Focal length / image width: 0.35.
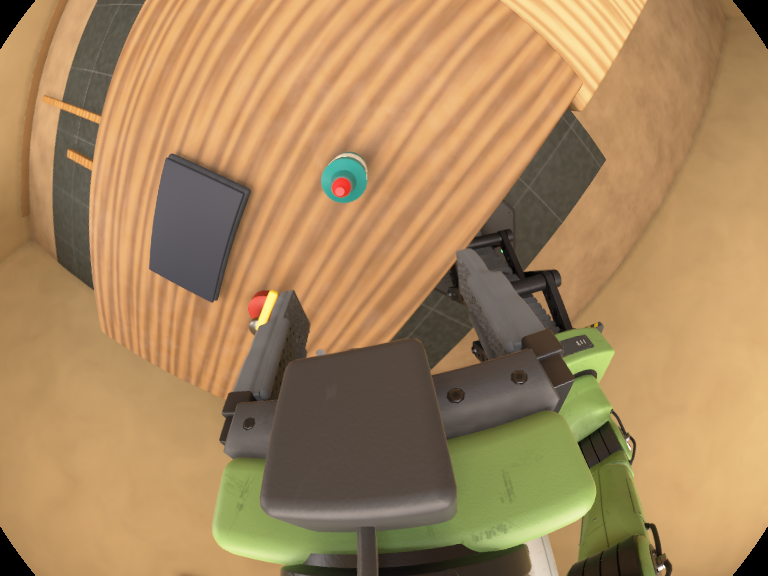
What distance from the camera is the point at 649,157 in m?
1.083

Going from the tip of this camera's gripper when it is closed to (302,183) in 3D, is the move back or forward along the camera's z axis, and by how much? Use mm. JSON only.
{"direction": "forward", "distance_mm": 285}

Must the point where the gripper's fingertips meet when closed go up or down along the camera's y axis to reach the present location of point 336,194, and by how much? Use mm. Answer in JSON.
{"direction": "up", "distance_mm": 102}

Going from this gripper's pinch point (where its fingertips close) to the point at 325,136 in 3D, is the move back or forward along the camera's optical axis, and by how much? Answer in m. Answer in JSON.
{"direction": "forward", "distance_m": 0.243}

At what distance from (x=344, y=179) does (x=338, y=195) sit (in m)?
0.024

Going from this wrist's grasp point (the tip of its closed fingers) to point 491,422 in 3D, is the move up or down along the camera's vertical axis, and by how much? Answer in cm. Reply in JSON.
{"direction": "down", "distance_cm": 3.0}

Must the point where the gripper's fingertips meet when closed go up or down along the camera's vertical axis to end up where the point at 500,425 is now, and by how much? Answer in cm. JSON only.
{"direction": "down", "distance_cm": 3.2}

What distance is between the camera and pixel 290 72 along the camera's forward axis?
0.332m

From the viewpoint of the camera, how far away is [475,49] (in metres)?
0.321

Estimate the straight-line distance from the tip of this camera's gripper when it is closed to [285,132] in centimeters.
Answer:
38.8

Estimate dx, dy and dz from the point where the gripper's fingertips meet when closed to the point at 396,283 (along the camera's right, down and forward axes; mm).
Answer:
(29, -11, 411)

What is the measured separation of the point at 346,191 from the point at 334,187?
0.047 feet

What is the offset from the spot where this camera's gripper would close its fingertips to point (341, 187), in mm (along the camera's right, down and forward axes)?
(-42, -109, 118)

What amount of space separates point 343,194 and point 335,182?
1.7cm

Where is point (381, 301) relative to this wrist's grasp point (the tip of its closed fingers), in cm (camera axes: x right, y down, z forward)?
(-0.2, 2.8, 43.4)

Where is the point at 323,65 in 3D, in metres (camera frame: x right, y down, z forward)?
(-0.098, -0.362, 0.332)

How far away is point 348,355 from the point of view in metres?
0.055

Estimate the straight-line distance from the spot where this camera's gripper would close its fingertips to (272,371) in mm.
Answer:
78

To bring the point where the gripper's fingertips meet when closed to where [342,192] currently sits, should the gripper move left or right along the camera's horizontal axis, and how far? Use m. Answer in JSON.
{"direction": "left", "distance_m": 0.041}

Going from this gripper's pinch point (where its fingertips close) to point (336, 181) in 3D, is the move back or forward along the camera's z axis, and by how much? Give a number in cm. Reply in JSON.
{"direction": "forward", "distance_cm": 12.8}
